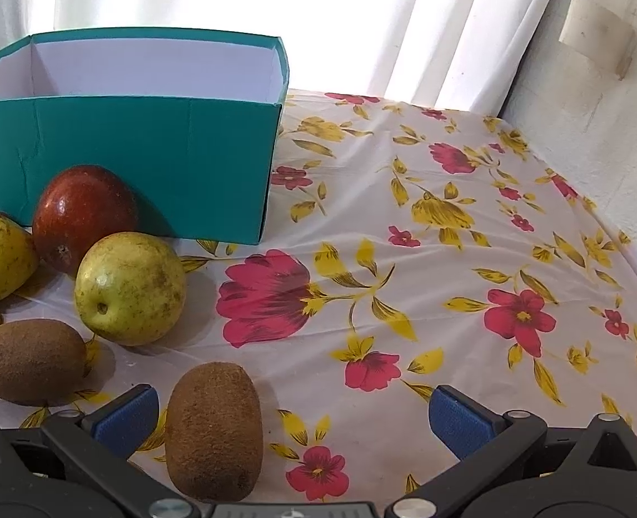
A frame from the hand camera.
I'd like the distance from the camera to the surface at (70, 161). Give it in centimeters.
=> 23.8 cm
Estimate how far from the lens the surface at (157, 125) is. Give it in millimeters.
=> 232 mm
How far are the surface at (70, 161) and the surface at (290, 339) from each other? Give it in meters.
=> 0.189 m
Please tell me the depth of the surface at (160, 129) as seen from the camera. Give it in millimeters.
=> 234 mm
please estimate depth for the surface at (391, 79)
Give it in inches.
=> 23.7 in
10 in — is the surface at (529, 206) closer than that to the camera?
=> No
